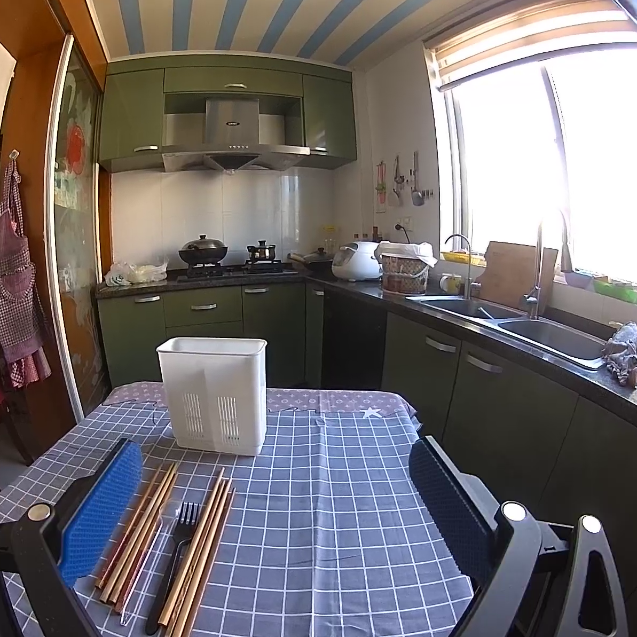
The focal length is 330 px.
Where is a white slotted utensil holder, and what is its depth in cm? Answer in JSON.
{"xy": [214, 395], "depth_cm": 43.2}
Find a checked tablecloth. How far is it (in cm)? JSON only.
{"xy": [328, 513], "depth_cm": 34.7}
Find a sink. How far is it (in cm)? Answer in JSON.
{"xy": [542, 331], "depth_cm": 85.8}
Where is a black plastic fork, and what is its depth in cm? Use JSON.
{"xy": [173, 556], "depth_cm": 28.4}
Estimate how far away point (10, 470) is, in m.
1.29
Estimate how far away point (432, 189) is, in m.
1.50
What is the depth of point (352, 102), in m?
1.85
